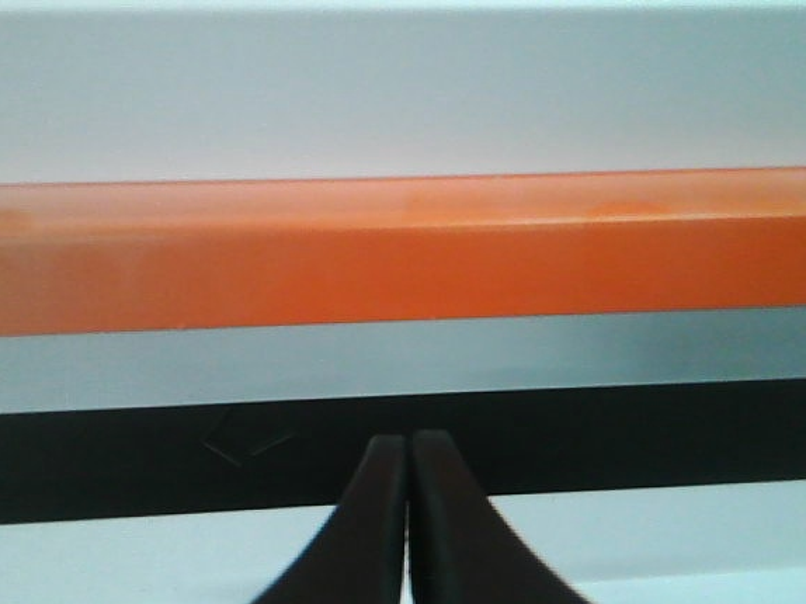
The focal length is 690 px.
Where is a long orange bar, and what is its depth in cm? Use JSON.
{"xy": [424, 252], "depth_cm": 13.8}
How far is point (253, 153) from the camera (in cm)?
15.1
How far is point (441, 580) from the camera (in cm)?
7.4
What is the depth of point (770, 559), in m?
0.198
